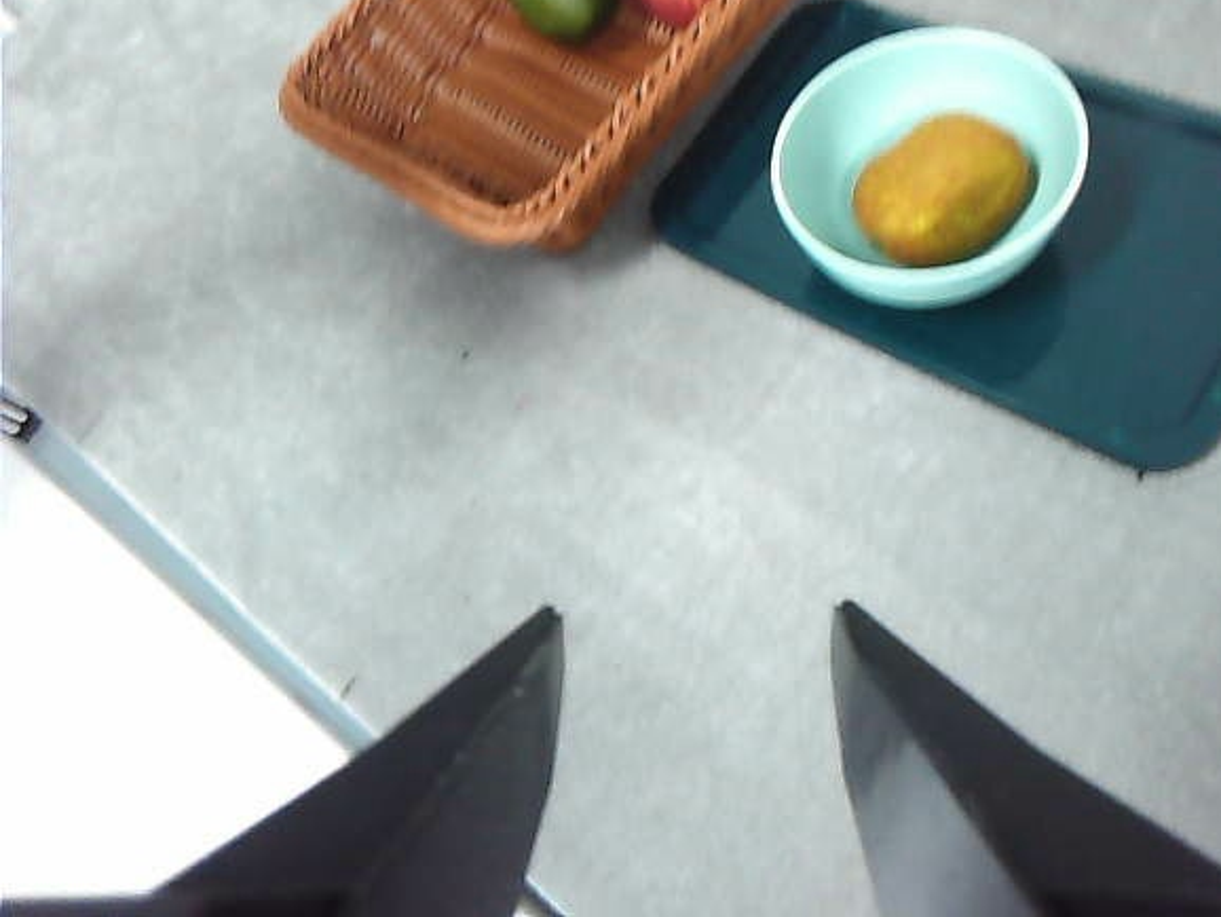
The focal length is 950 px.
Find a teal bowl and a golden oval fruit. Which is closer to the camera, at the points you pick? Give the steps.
Teal bowl: pixel (846, 115), depth ≈ 41.4 cm
Golden oval fruit: pixel (945, 189), depth ≈ 37.5 cm
Comparison: 37.5 < 41.4
Closer: golden oval fruit
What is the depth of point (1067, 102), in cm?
36.7
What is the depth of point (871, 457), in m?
0.389
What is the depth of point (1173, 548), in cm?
34.6
